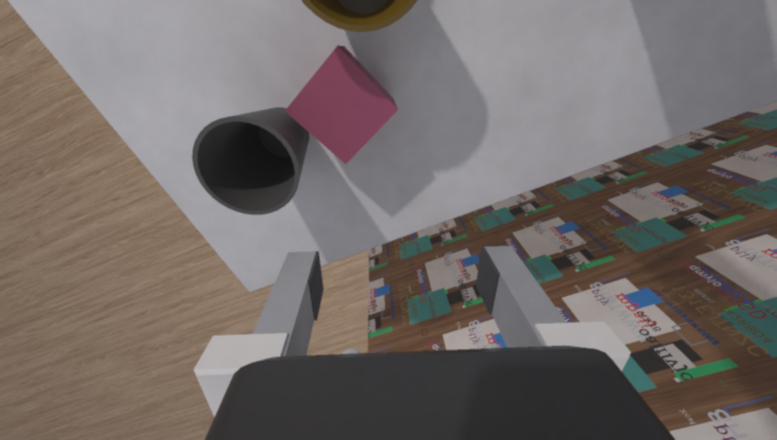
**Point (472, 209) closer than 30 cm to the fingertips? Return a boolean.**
true

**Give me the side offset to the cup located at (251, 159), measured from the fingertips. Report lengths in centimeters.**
11.1 left

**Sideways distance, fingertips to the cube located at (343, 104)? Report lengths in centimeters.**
3.2 left

